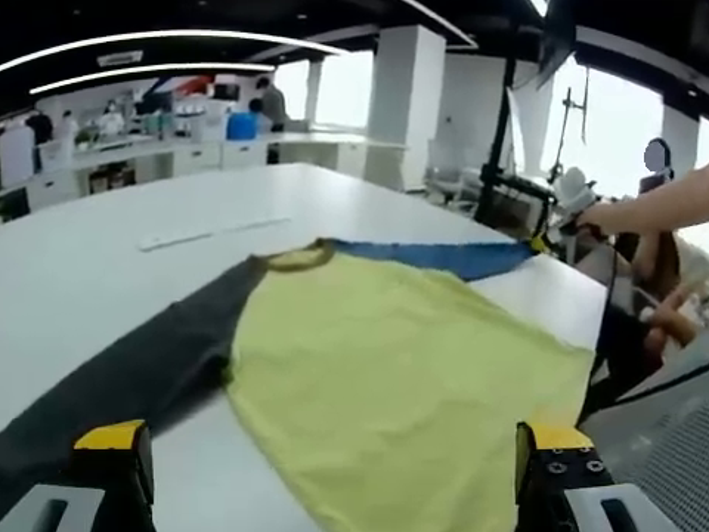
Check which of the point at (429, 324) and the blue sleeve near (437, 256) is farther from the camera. blue sleeve near (437, 256)
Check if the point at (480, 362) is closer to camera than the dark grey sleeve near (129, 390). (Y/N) N
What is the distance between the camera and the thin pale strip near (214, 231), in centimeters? 53.2
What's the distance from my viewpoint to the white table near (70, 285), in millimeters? 321
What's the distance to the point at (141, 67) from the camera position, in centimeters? 394.7
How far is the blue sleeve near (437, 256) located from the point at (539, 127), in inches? 169.4
